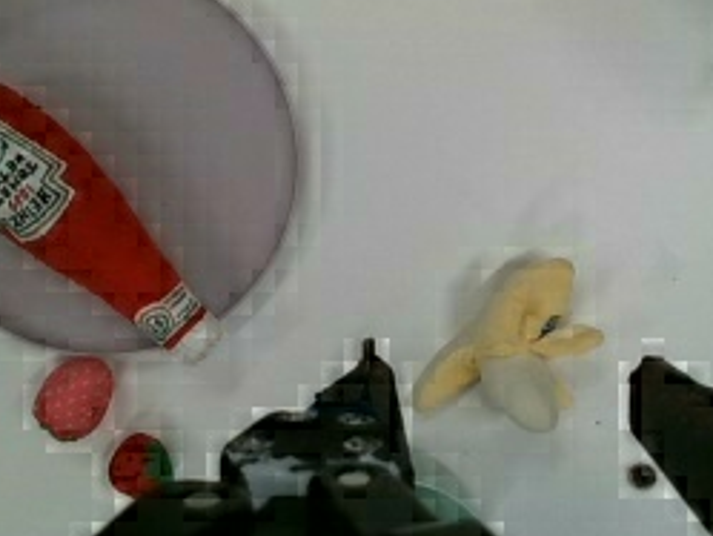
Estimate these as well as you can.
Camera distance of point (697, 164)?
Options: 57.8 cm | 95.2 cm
57.8 cm
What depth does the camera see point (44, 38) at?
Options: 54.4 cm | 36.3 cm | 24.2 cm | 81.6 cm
54.4 cm
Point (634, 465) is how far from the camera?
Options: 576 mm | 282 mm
576 mm
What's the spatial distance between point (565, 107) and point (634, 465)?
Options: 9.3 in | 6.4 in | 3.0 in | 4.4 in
9.3 in
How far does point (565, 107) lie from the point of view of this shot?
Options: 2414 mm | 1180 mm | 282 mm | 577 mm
577 mm
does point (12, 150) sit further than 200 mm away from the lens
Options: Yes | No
Yes
